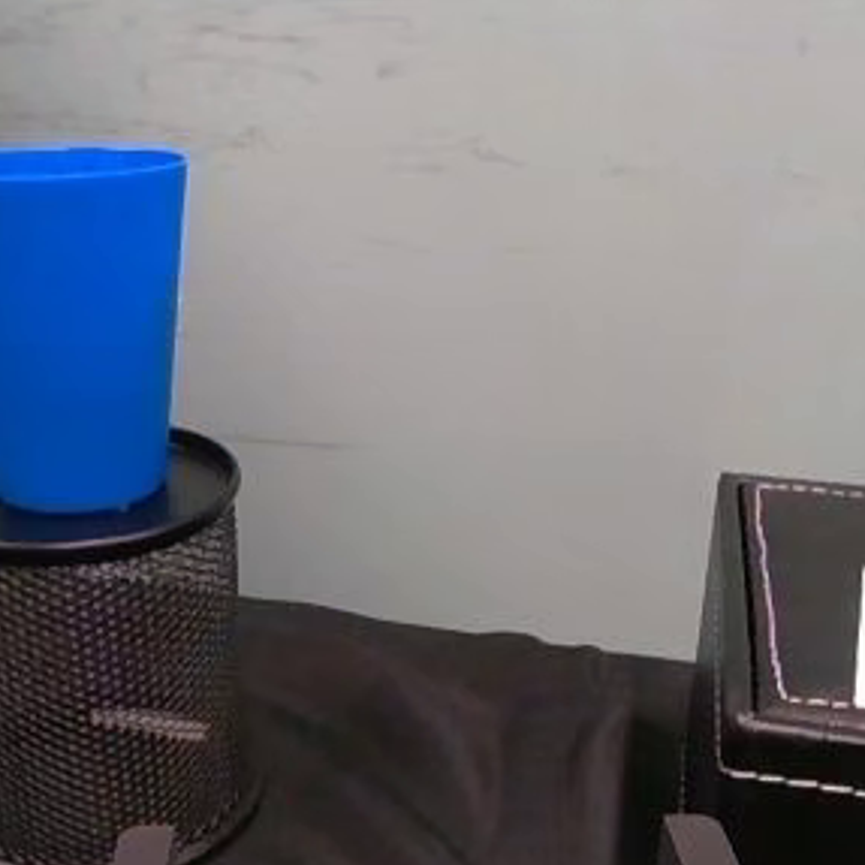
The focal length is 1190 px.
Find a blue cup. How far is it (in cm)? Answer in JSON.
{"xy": [55, 239], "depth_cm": 25.6}
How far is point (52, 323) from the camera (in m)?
0.265
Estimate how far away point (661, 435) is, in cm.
68.8
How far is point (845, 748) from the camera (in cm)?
19.4
